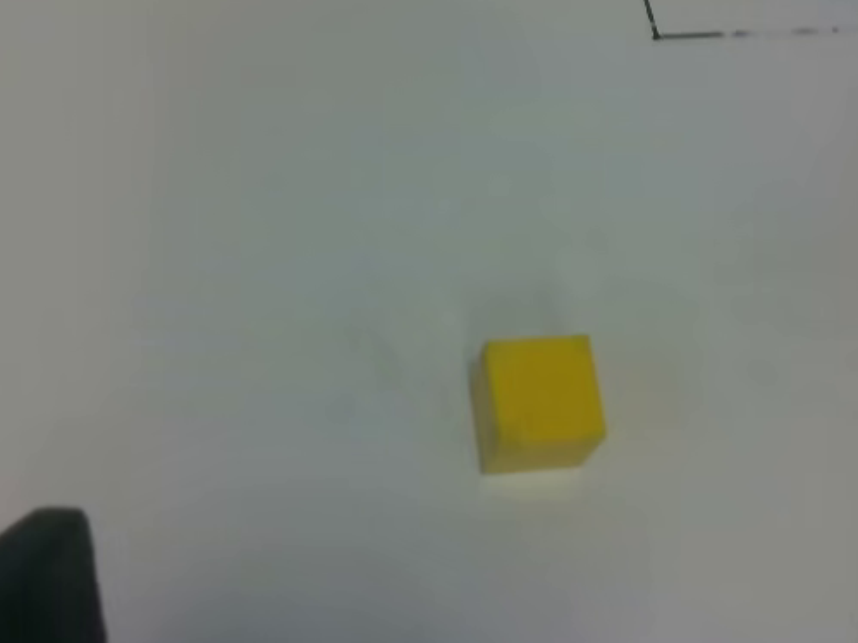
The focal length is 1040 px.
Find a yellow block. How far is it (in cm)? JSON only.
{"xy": [539, 403], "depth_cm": 36.7}
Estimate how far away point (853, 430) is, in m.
0.417
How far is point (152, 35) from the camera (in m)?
0.464
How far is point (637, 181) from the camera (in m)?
0.458
